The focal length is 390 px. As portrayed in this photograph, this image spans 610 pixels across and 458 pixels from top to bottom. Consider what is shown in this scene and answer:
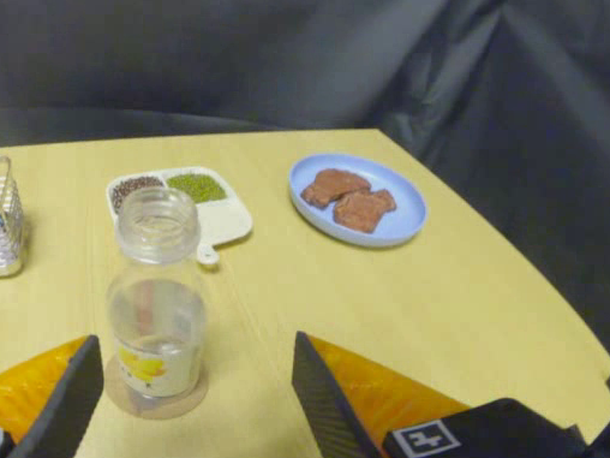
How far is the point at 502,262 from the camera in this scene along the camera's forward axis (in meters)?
0.518

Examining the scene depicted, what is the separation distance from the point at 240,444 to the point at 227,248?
0.791ft

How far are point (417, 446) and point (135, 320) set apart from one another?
0.155 m

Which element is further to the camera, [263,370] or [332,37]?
[332,37]

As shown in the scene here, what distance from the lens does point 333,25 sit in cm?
70.7

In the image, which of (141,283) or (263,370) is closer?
(141,283)

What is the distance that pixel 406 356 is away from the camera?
368 millimetres

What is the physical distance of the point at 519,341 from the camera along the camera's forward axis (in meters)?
0.403

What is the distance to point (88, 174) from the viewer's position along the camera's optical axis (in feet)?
1.477

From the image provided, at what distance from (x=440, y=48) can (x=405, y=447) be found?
102.4 centimetres

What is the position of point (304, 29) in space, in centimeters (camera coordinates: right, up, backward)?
(1.9, 44.6, -68.8)

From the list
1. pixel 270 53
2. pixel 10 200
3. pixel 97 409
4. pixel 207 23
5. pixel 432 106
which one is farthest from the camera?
pixel 432 106

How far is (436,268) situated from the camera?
1.589ft

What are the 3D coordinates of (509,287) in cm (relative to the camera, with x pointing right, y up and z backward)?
(28.2, -9.5, -47.7)

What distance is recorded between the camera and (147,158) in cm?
51.2

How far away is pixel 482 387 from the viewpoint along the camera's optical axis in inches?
13.60

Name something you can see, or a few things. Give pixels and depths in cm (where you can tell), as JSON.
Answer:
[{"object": "pale wooden table", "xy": [454, 311], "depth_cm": 43.0}, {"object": "round coaster", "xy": [155, 406], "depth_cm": 26.5}, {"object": "blue plate", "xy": [357, 197], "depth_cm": 53.2}, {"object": "white divided dish", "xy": [209, 214], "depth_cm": 43.4}, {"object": "clear uncapped bottle", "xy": [157, 292]}]

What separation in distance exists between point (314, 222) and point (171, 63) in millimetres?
440
